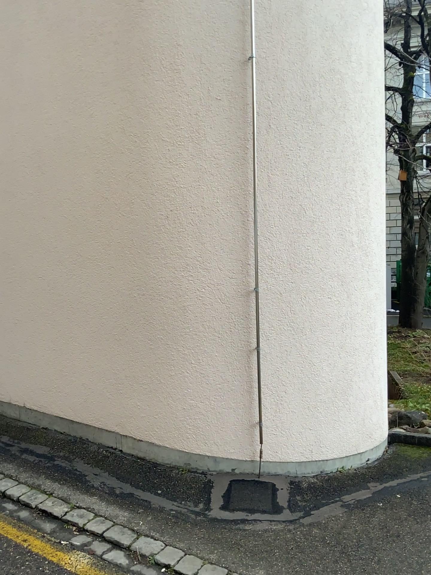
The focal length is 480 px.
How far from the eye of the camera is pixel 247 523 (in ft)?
9.06

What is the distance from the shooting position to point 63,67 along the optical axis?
3.59 meters

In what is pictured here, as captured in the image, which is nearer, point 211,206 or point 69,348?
point 211,206

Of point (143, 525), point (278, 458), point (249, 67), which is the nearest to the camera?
point (143, 525)

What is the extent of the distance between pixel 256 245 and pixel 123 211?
0.99 meters

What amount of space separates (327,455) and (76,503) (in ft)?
5.80

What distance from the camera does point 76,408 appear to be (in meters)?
3.80

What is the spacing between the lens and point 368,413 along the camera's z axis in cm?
372

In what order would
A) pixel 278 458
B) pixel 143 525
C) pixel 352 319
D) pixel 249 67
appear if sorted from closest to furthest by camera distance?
1. pixel 143 525
2. pixel 249 67
3. pixel 278 458
4. pixel 352 319

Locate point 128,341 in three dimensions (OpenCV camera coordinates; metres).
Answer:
(-0.63, 0.44, 3.48)

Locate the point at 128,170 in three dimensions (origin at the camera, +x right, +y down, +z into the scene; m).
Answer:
(-0.61, -0.78, 3.36)

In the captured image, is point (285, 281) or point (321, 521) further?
point (285, 281)

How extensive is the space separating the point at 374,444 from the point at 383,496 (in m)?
0.73

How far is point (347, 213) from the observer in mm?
3492

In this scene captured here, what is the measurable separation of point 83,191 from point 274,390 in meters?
2.02

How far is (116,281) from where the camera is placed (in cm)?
349

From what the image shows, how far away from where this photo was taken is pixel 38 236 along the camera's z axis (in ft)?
12.7

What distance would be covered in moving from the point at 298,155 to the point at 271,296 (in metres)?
0.98

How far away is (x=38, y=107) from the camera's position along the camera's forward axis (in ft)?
12.3

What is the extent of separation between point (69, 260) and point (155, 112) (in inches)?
51.6

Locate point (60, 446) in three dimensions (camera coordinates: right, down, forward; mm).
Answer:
(-1180, 1270, 3660)

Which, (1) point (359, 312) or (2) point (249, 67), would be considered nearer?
(2) point (249, 67)

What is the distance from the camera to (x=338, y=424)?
3518 millimetres
